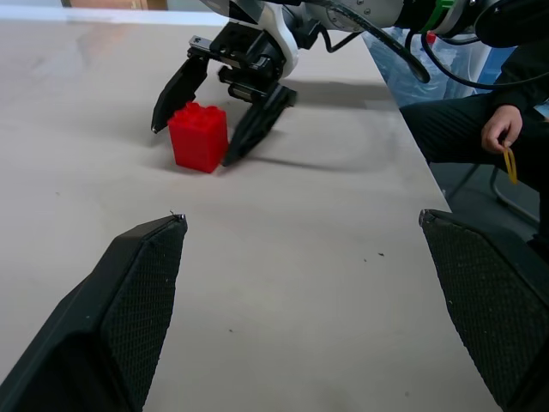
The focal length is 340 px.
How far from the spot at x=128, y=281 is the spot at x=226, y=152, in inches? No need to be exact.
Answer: 8 in
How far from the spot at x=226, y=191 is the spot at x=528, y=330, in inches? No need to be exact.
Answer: 8 in
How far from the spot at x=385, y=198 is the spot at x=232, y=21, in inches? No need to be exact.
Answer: 7 in
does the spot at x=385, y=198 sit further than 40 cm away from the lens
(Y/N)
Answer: N
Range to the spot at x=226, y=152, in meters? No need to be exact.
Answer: 0.25 m
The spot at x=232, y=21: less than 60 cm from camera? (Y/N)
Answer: Y
